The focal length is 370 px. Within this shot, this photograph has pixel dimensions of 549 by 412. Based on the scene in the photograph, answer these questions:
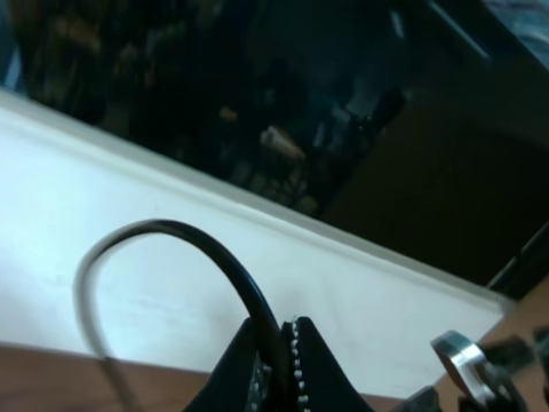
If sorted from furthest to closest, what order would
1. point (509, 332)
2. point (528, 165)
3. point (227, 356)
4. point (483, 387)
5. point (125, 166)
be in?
point (509, 332) → point (528, 165) → point (125, 166) → point (483, 387) → point (227, 356)

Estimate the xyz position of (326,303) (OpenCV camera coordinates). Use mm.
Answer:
(105, 197, 746)

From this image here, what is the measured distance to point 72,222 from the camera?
1.700ft

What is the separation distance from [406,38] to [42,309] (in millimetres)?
715

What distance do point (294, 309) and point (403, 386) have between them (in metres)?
0.502

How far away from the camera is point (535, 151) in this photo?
0.765m

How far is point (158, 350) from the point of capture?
2.256 feet

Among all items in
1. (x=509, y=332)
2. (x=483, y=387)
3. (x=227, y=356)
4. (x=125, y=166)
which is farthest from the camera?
(x=509, y=332)

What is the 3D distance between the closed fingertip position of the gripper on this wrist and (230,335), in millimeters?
665

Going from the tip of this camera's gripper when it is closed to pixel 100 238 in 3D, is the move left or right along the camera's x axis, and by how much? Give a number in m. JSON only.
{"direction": "left", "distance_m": 0.254}

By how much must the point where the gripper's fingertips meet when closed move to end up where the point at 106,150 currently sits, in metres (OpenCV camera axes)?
(-0.220, -0.107, 0.394)

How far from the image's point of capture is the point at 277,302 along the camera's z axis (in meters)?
0.706

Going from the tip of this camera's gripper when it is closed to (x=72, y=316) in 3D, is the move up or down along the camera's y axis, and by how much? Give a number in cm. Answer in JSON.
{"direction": "down", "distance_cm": 14.4}

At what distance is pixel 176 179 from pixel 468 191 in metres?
0.598

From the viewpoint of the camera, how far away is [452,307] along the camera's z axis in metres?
0.872

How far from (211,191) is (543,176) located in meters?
0.734

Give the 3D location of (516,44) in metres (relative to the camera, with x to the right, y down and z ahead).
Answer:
(0.421, -0.282, 0.637)

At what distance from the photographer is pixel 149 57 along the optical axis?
52.1 cm

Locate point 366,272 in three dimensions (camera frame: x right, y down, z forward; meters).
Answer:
(0.181, 0.132, 0.730)

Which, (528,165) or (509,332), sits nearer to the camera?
(528,165)

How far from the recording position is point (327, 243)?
2.192ft

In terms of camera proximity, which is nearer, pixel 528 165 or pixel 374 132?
pixel 374 132

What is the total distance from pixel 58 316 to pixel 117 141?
11.91 inches

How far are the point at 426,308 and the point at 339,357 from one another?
9.04 inches

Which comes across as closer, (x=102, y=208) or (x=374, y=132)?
(x=102, y=208)

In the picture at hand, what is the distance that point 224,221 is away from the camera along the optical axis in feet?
1.912

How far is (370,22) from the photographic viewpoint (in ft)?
1.862
